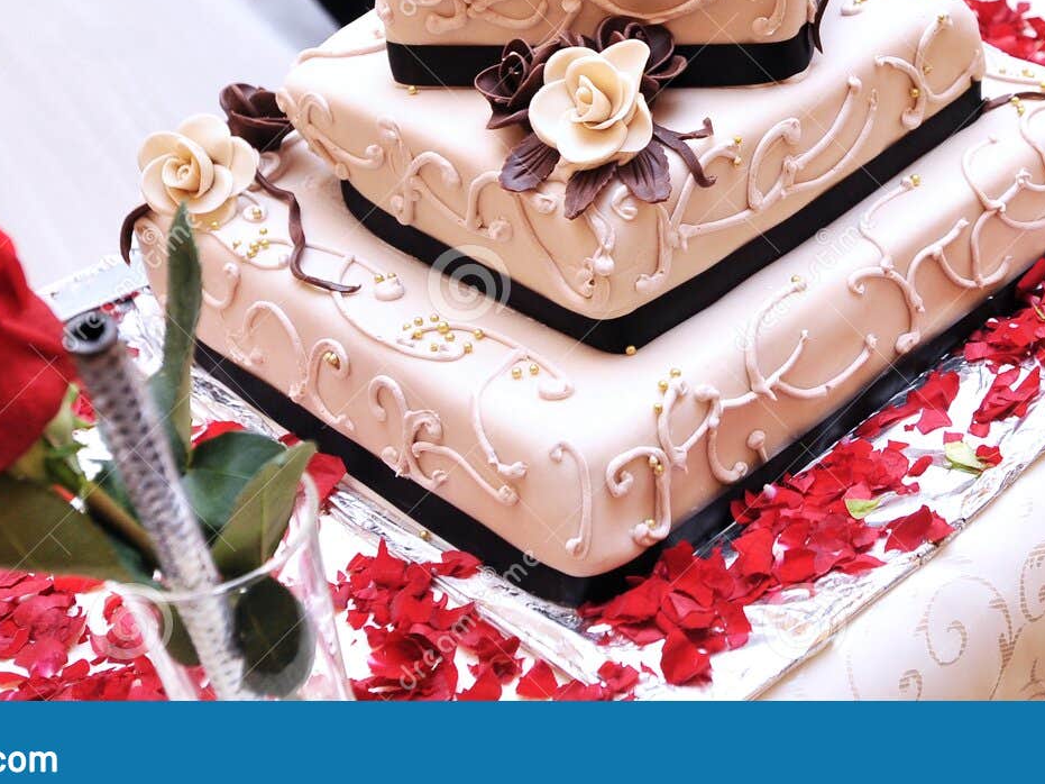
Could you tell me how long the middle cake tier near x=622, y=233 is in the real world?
Roughly 276 millimeters at its longest.
